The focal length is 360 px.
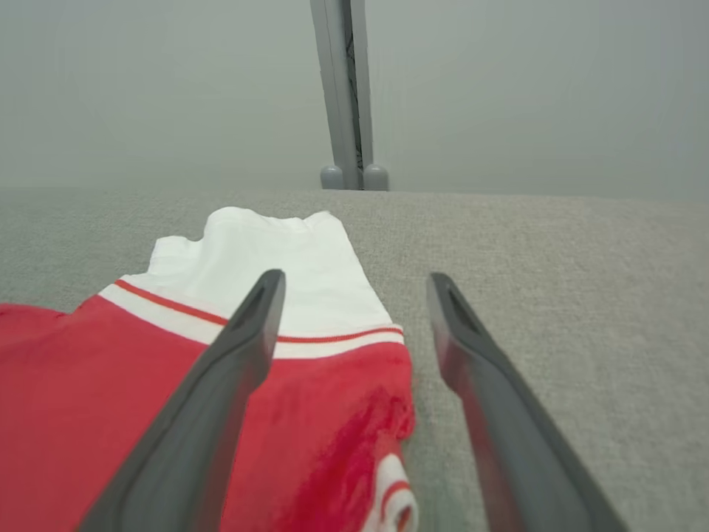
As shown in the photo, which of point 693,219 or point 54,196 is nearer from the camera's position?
point 693,219

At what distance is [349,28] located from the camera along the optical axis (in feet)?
1.53

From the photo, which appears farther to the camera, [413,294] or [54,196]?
[54,196]

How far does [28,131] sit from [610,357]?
0.93 metres

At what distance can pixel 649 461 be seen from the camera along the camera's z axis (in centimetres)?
11.9

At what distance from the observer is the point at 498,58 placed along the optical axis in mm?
442

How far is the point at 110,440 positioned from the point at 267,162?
0.52 m

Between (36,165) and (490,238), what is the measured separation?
2.926ft

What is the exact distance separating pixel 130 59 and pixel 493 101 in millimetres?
531

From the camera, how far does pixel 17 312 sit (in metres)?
0.19

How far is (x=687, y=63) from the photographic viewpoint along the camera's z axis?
0.40 metres

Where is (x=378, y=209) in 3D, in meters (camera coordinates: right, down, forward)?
(0.017, -0.041, 0.263)

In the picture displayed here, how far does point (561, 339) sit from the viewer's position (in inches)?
6.29

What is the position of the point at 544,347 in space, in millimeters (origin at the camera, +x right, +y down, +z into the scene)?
(84, 36, 157)

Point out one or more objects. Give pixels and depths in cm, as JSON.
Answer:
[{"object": "grey post", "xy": [345, 89], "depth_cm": 50.8}]

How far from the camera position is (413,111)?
20.03 inches

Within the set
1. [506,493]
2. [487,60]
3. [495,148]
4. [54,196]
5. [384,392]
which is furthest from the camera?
[495,148]

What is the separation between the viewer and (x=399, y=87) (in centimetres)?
49.2
